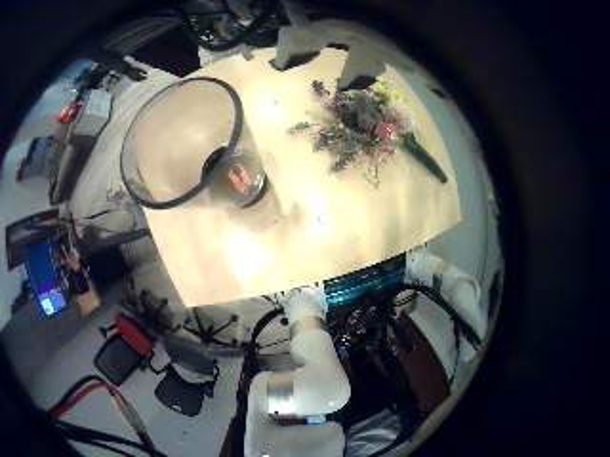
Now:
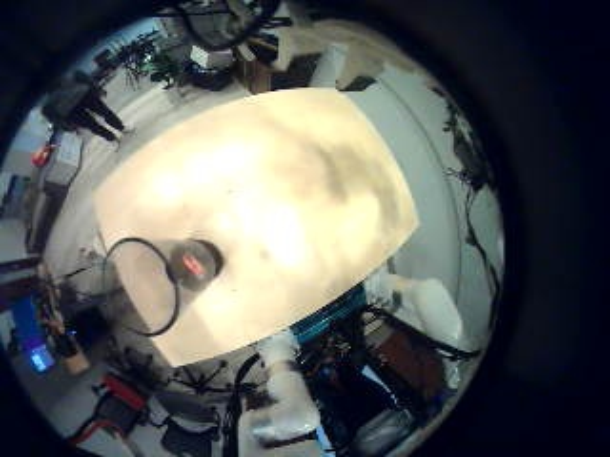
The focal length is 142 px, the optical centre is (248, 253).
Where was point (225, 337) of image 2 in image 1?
[252, 279]
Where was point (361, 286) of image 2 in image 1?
[404, 258]
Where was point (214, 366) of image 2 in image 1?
[225, 319]
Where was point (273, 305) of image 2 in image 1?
[315, 250]
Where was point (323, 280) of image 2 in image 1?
[373, 235]
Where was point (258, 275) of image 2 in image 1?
[305, 209]
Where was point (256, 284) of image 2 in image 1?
[301, 220]
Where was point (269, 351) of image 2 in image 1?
[296, 305]
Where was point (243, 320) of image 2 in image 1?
[276, 262]
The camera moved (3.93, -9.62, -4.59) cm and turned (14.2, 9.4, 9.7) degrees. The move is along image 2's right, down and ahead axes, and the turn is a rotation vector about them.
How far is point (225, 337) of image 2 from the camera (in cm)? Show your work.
In image 1: (252, 279)
Lens distortion: too large to triangulate
Estimated depth ≈ 39.7 cm
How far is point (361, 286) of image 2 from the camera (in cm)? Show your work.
In image 1: (404, 258)
Lens distortion: too large to triangulate
Estimated depth ≈ 43.5 cm
